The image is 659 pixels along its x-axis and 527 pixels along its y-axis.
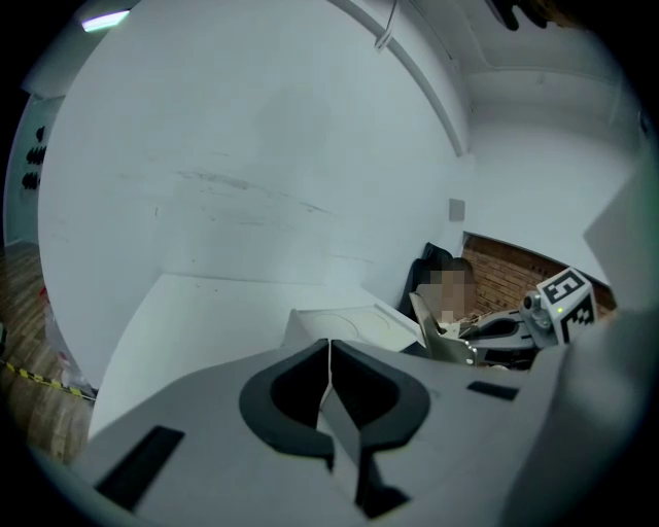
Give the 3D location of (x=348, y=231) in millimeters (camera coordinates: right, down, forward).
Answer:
(77, -138, 645)

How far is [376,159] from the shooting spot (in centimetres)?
60.0

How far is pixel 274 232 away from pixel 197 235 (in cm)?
23.1

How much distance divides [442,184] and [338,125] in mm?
1064

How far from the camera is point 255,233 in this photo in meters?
0.45

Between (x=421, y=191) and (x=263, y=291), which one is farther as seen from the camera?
(x=421, y=191)

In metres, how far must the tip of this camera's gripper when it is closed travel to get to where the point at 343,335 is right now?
0.16

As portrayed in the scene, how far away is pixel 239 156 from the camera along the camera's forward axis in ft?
1.14

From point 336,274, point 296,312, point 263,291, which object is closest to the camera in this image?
point 296,312

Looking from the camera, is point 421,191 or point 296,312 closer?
point 296,312

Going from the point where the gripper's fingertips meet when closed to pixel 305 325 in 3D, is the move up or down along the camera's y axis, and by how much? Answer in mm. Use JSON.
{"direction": "down", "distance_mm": 47}

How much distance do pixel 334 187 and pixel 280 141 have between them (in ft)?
0.79

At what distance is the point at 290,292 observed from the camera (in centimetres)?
50.6

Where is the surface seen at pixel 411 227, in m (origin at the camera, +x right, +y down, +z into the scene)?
(0.521, -0.231, 0.922)

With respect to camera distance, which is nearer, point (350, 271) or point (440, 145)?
point (350, 271)

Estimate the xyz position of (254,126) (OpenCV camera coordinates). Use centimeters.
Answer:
(-21.7, -39.7, 33.4)

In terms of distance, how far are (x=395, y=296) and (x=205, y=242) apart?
1.16 m

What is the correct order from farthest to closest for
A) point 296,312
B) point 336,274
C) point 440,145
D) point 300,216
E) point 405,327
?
point 440,145 → point 336,274 → point 300,216 → point 405,327 → point 296,312

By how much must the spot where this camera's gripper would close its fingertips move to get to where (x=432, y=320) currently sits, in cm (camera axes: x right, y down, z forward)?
(12.7, 2.1, 6.6)

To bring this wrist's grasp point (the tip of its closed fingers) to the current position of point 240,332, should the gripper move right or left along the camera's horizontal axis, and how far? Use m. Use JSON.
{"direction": "left", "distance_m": 0.183}

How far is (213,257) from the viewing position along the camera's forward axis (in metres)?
0.40

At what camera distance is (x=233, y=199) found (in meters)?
0.38

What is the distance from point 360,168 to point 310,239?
36.3 cm

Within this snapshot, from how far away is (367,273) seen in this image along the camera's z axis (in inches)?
31.70

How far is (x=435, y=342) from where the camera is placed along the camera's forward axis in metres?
0.16

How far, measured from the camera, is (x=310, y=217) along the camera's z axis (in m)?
0.53
